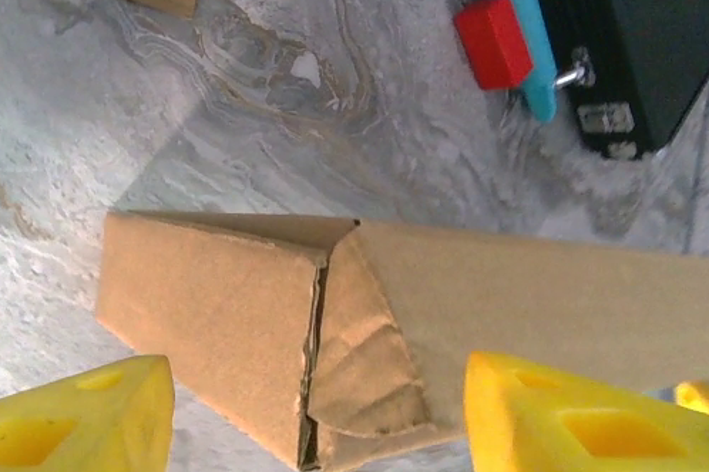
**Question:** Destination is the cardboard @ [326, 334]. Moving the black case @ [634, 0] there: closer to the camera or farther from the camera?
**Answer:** Closer.

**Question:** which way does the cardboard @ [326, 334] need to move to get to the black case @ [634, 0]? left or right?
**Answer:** Right.

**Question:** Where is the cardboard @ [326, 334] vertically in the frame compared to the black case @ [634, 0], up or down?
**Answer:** Down.

